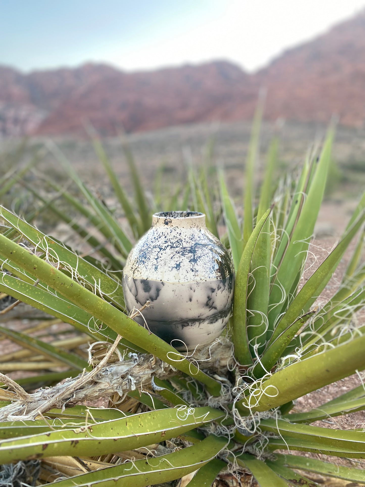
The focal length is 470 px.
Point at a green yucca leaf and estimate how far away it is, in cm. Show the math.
Location: (299, 240)
Edges: (267, 334), (331, 131)
Size in the image = √((331 - 267)² + (334 - 131)²) = 213 px
Real size ≈ 23.1 cm
Distance from the camera = focal length × real size / size in the image = 470 × 23.1 / 213 = 51.0 cm
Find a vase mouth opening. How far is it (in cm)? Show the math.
Location: (179, 214)
Edges: (153, 214), (205, 215)
Size in the image = √((205 - 153)² + (215 - 214)²) = 52 px
Real size ≈ 5.5 cm
Distance from the camera = focal length × real size / size in the image = 470 × 5.5 / 52 = 49.7 cm
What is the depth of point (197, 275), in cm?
43.6
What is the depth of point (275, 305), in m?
0.501
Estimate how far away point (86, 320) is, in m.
0.455
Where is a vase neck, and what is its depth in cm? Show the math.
Location: (179, 219)
Edges: (152, 219), (205, 220)
Size in the image = √((205 - 152)² + (220 - 219)²) = 53 px
Real size ≈ 5.2 cm
Distance from the camera = focal length × real size / size in the image = 470 × 5.2 / 53 = 46.1 cm
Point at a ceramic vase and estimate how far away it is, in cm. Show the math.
Location: (180, 280)
Edges: (168, 212), (192, 349)
Size in the image = √((192 - 168)² + (349 - 212)²) = 139 px
Real size ≈ 13.1 cm
Distance from the camera = focal length × real size / size in the image = 470 × 13.1 / 139 = 44.3 cm
